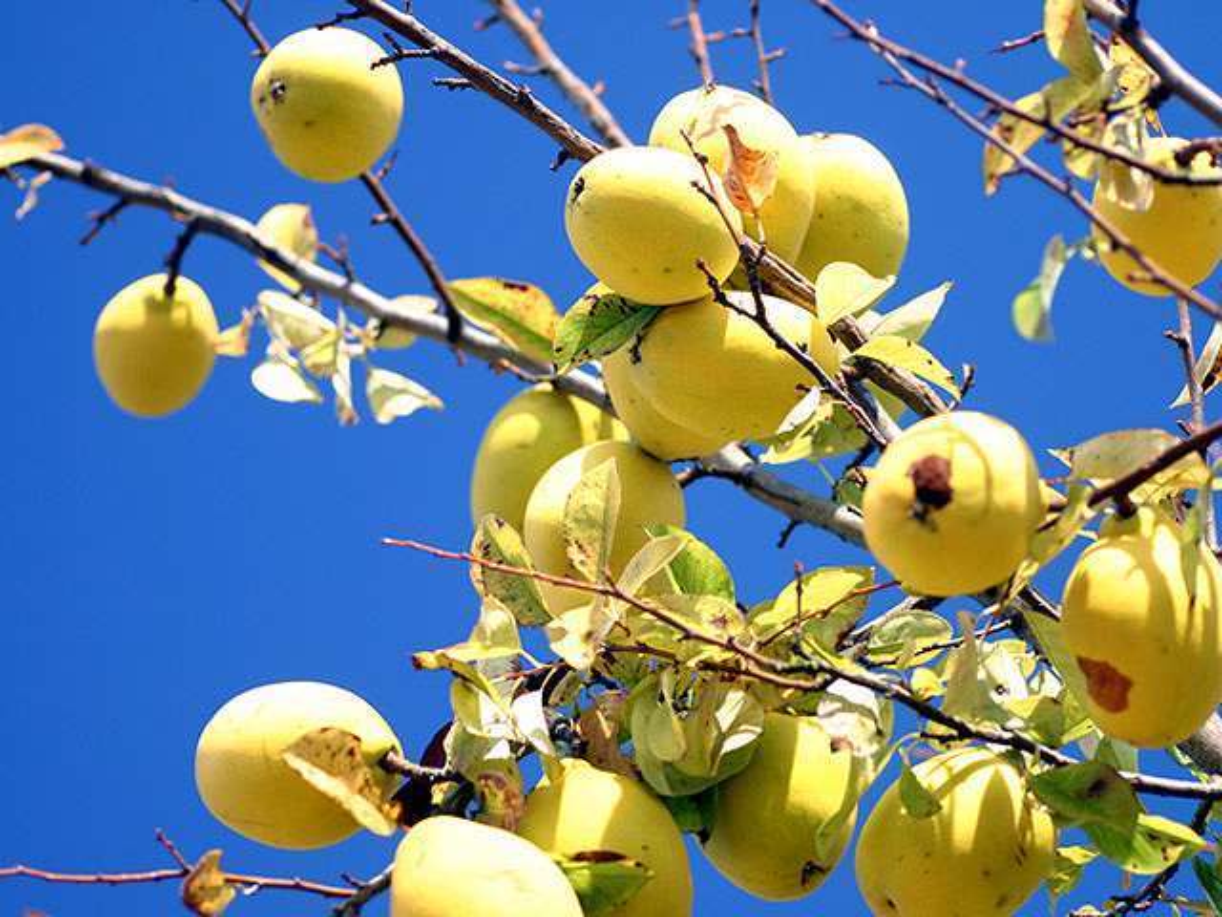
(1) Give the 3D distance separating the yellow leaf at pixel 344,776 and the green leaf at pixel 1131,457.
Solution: About 34.2 cm
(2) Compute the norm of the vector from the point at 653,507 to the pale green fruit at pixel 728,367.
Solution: About 14.6 cm
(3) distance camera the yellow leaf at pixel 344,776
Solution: About 109.3 cm
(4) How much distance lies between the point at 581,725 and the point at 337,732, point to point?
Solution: About 14.7 cm
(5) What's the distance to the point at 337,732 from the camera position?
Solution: About 109.0 cm
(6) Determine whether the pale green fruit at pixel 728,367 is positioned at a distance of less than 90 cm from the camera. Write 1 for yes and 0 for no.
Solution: 0
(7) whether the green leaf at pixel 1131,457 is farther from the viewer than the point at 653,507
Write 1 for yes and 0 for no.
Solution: 0
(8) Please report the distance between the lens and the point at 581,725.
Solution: About 120.0 cm
